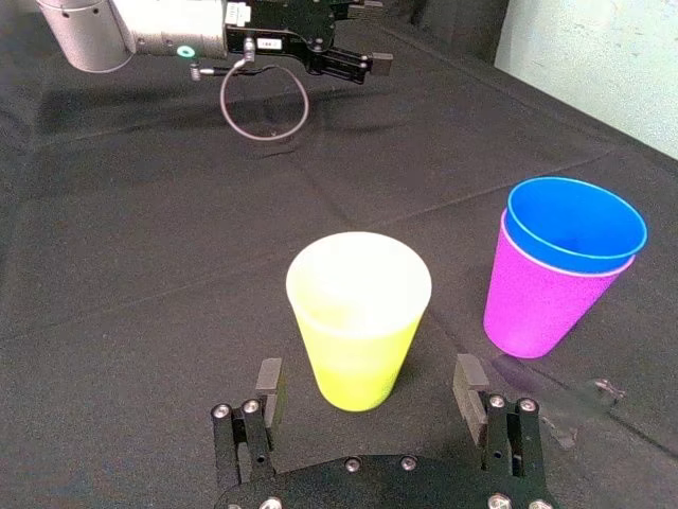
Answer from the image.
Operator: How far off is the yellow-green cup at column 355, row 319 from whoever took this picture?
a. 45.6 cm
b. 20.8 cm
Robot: b.
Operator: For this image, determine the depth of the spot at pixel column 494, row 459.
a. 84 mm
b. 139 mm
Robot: b.
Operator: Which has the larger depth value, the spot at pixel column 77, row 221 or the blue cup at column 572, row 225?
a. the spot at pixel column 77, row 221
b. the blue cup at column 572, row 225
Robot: a.
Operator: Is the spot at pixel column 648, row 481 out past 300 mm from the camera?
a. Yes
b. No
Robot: b.
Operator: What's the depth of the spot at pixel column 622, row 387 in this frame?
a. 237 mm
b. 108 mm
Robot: a.
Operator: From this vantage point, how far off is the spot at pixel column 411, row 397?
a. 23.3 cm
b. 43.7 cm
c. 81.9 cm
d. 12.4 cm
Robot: a.
